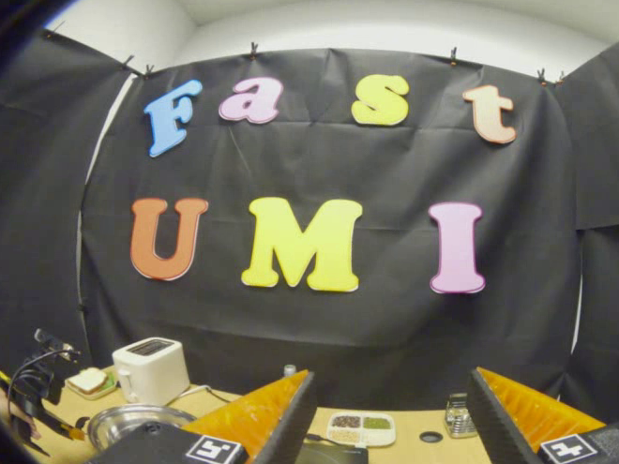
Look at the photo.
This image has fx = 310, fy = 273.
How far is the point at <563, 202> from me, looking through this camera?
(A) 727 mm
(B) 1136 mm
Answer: A
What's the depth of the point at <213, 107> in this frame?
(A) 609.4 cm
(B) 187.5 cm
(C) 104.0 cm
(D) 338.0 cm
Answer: C
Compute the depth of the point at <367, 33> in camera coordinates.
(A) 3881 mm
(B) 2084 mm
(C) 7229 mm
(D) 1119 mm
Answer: D
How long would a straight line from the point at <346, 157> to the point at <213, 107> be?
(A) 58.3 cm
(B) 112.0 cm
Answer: A
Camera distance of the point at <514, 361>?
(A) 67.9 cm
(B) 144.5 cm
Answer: A
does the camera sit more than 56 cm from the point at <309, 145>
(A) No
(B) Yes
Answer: B
